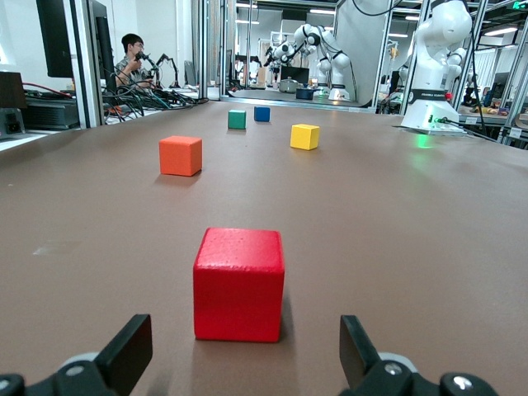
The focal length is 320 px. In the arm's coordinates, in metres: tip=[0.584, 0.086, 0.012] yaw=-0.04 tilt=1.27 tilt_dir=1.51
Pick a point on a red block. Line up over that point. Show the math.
Red block: pixel (239, 285)
Where the gripper would land: (245, 356)
Offset right in the image ≈ -0.004 m
Offset up in the image ≈ 0.012 m
Image right, in the arm's axes = (cos(yaw), sin(yaw)) = (cos(-0.04), sin(-0.04)) = (0.999, -0.040)
Image up, in the arm's axes = (-sin(yaw), cos(yaw)) = (0.040, 0.999)
Move = offset right · image right + offset up · image up = -0.004 · (0.999, -0.040) + 0.012 · (0.040, 0.999) = (-0.004, 0.012) m
Goal = tip + move = (0.584, 0.086) + (-0.004, 0.012) = (0.580, 0.098) m
Distance to move = √((-0.004)² + 0.012²) = 0.013 m
Already lined up (within 0.02 m)? 0.013 < 0.02, so yes
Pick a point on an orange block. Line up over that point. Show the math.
Orange block: pixel (181, 156)
Where the gripper would land: (245, 356)
Offset right in the image ≈ -0.111 m
Offset up in the image ≈ 0.323 m
Image right, in the arm's axes = (cos(yaw), sin(yaw)) = (cos(-0.04), sin(-0.04)) = (0.999, -0.040)
Image up, in the arm's axes = (-sin(yaw), cos(yaw)) = (0.040, 0.999)
Move = offset right · image right + offset up · image up = -0.111 · (0.999, -0.040) + 0.323 · (0.040, 0.999) = (-0.098, 0.327) m
Goal = tip + move = (0.584, 0.086) + (-0.098, 0.327) = (0.486, 0.413) m
Distance to move = √((-0.098)² + 0.327²) = 0.341 m
Already lined up (within 0.02 m)? 0.341 ≥ 0.02, so no
